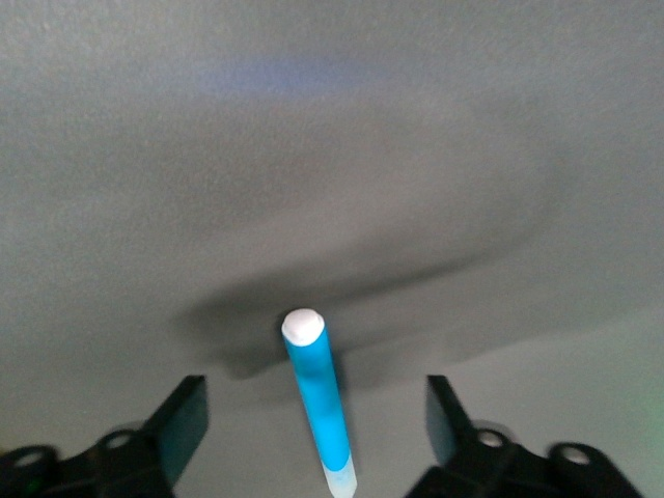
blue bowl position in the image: Not in frame.
